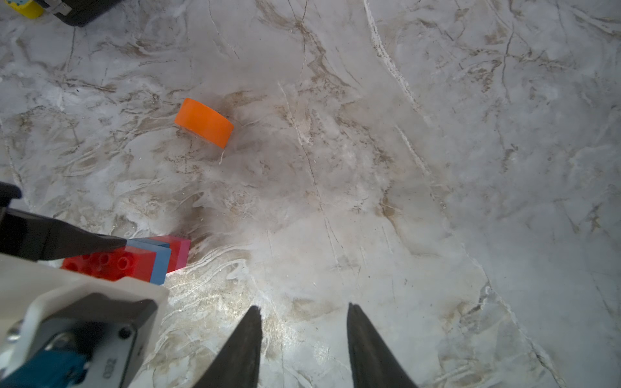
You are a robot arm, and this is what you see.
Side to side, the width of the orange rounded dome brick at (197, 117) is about 3.2cm.
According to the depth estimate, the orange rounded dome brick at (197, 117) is 24.9cm from the camera.
